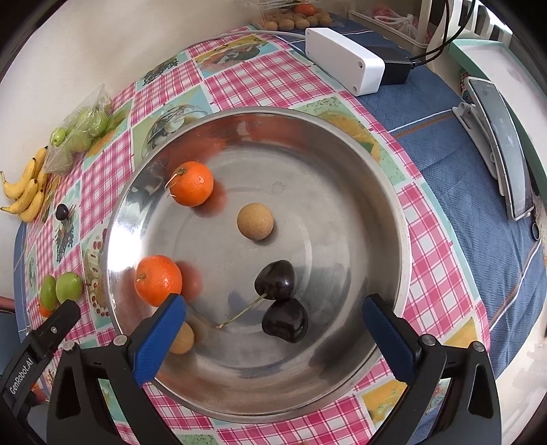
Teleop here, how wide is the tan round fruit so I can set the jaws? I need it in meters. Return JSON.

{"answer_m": 0.026}

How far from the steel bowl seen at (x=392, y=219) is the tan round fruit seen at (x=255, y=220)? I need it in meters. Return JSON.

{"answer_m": 0.088}

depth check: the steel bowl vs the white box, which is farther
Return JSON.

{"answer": "white box"}

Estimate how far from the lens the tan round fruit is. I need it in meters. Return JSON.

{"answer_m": 0.139}

